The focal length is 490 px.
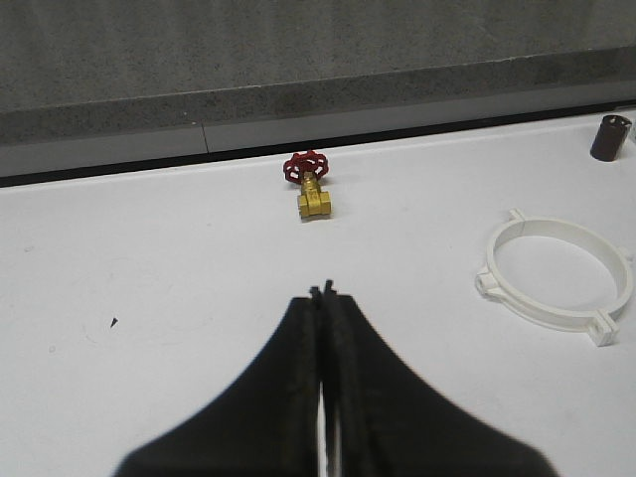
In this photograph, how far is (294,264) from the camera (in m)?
0.476

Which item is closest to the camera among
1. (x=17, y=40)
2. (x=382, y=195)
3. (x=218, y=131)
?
(x=382, y=195)

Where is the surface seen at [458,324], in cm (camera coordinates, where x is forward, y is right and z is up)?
(41.7, 11.9, -9.2)

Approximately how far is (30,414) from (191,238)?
20.6 centimetres

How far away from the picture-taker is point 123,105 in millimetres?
542

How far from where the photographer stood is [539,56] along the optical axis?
582mm

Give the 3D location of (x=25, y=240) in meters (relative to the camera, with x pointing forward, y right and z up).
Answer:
(0.517, -0.309, -0.026)

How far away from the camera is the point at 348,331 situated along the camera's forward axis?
0.334 ft

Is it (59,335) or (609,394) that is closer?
(609,394)

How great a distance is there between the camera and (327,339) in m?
0.111

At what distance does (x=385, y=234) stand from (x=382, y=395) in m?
0.432

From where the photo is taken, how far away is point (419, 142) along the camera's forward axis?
624 millimetres

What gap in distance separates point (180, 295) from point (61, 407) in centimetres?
12.6

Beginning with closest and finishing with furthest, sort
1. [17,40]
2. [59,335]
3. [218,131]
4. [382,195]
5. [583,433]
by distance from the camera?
[583,433] → [59,335] → [382,195] → [218,131] → [17,40]

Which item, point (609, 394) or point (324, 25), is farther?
point (324, 25)

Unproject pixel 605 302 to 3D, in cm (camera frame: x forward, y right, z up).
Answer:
(42.7, 24.9, -7.5)

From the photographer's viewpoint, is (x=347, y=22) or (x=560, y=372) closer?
(x=560, y=372)

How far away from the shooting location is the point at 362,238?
19.69 inches

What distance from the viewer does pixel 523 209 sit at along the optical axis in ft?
1.714

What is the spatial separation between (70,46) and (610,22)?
0.717m

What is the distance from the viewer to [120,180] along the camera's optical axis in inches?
23.22

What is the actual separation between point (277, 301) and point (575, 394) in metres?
0.248

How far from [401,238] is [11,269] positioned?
391mm
